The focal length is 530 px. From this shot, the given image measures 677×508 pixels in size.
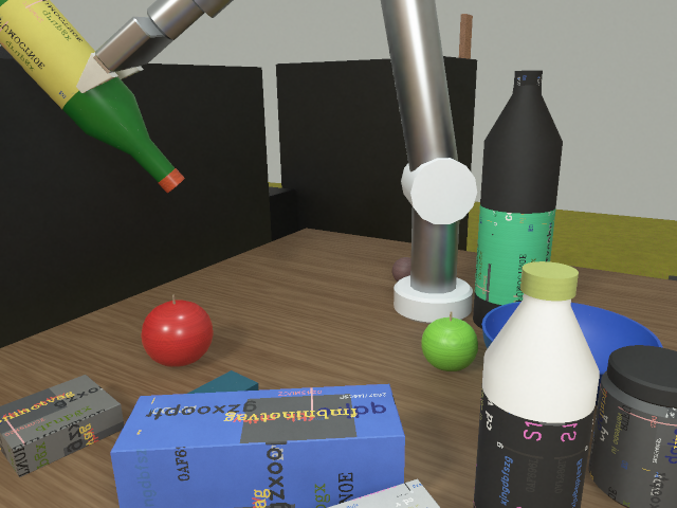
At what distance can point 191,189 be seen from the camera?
3.367 ft

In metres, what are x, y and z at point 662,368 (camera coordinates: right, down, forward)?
(0.228, 0.081, 0.376)

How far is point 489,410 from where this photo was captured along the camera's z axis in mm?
322

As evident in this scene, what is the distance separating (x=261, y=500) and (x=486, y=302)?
0.391 m

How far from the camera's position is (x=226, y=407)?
405 mm

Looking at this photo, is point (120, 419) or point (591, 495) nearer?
point (591, 495)

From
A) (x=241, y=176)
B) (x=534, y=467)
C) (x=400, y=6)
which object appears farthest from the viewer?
(x=241, y=176)

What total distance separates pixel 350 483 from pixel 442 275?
0.368 meters

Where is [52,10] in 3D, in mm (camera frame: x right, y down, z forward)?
(-324, -276, 606)

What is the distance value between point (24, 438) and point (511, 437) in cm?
38.1

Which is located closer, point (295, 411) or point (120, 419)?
point (295, 411)

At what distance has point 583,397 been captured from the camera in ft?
0.972

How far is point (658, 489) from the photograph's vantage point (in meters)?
0.371

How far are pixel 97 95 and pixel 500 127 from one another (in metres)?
0.466

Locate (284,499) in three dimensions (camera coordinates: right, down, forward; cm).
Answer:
(-3.9, 17.4, 37.9)

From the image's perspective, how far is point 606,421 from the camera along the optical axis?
38.8cm

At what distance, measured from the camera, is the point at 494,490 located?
1.077 feet

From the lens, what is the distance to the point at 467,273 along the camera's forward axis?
34.71 inches

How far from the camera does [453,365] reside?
55.8cm

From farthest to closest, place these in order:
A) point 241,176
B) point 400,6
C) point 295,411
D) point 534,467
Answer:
1. point 241,176
2. point 400,6
3. point 295,411
4. point 534,467

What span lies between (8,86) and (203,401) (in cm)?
56.9

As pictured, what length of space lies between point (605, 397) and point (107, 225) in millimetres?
770
